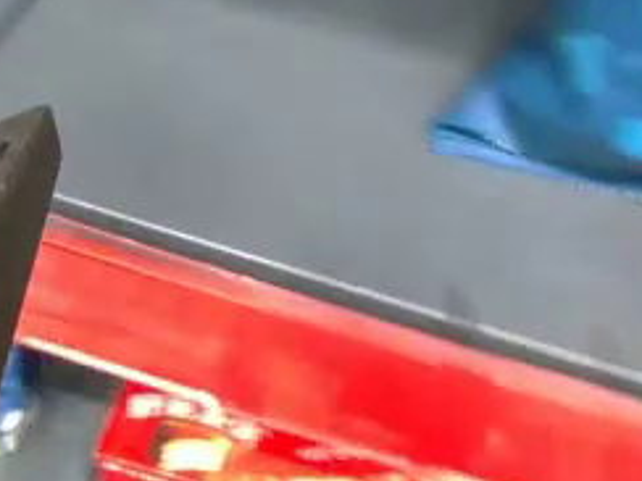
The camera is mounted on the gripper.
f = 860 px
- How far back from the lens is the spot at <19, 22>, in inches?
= 11.8
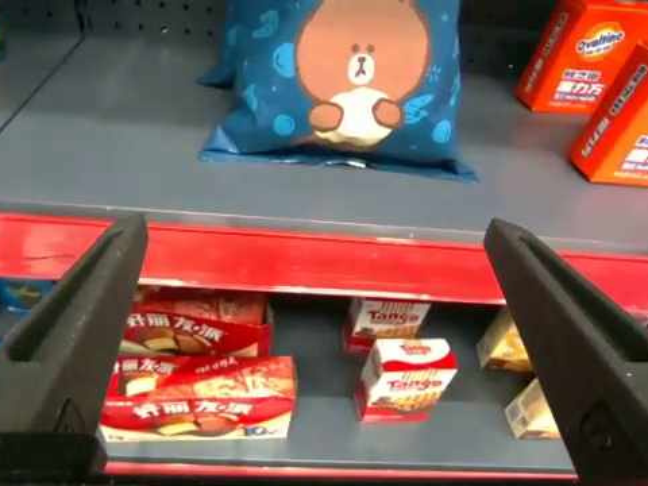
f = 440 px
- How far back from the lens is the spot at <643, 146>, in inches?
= 13.7
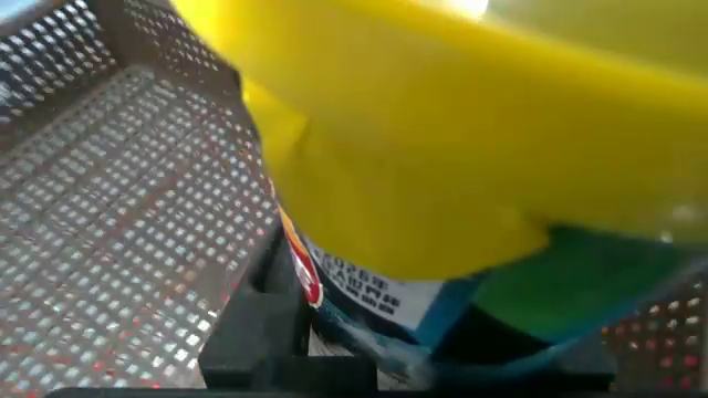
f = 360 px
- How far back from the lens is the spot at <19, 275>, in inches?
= 10.5
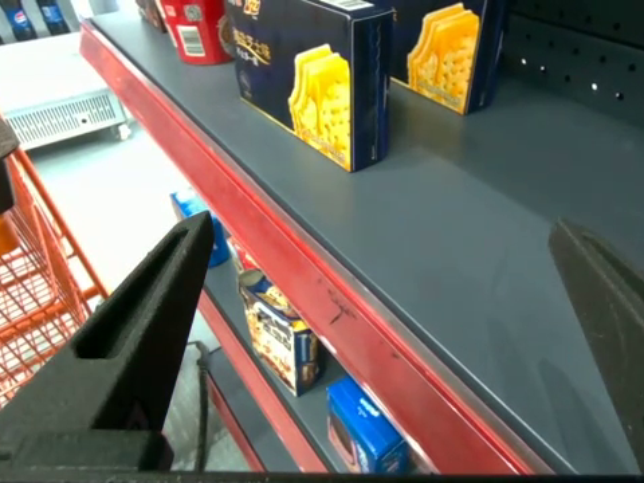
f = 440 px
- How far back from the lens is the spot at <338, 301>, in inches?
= 9.0
